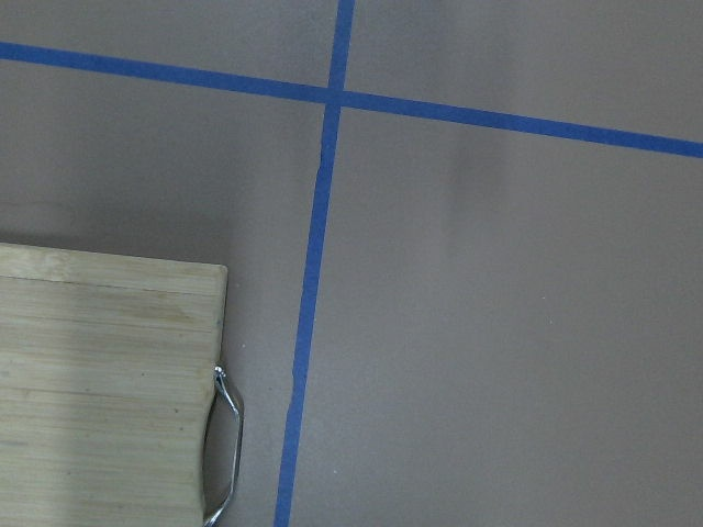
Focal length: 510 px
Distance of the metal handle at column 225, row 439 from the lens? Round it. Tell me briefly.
It's about 33 cm away.
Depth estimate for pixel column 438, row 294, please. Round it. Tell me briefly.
I'd say 34 cm.
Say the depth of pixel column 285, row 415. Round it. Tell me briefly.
Around 34 cm.
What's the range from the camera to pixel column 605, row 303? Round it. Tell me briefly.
It's roughly 35 cm from the lens.
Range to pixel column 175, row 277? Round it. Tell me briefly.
Around 31 cm.
